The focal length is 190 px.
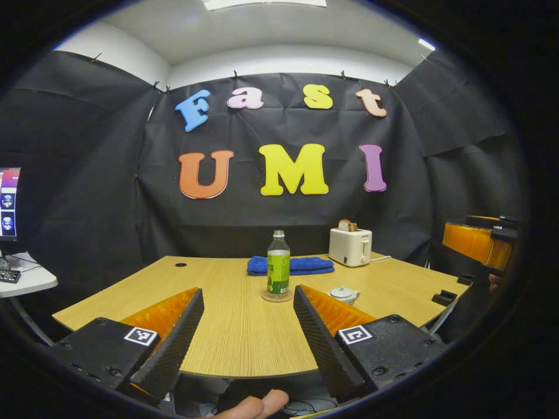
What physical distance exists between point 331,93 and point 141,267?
161.4 centimetres

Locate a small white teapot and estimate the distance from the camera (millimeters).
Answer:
[343,294], 335 millimeters

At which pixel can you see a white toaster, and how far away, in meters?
(351, 245), 0.675 meters

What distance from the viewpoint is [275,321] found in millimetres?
328

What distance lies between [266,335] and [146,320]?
0.29 m

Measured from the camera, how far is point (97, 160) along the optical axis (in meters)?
0.51

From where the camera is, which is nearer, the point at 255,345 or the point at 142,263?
the point at 255,345

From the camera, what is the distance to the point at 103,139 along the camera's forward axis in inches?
21.03

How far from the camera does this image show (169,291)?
408 millimetres

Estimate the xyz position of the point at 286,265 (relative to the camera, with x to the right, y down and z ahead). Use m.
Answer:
(0.021, 0.155, 0.436)

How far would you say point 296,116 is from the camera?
3.098ft

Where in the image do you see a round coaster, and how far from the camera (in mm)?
(279, 298), 429 mm

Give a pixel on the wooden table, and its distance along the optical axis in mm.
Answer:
(223, 331), 272 mm

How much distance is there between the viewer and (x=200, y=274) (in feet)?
1.89

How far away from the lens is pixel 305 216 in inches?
34.53

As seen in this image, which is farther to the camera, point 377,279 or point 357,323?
point 377,279

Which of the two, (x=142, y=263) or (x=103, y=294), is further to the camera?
(x=142, y=263)

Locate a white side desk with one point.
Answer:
(23, 281)

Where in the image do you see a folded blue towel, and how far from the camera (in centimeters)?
[295, 266], 63.5 centimeters

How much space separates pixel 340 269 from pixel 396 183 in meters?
0.65

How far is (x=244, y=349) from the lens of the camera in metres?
0.23

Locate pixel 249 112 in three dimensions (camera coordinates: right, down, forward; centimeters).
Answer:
(-15.0, -64.9, 94.1)

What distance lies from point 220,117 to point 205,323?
1.12 metres
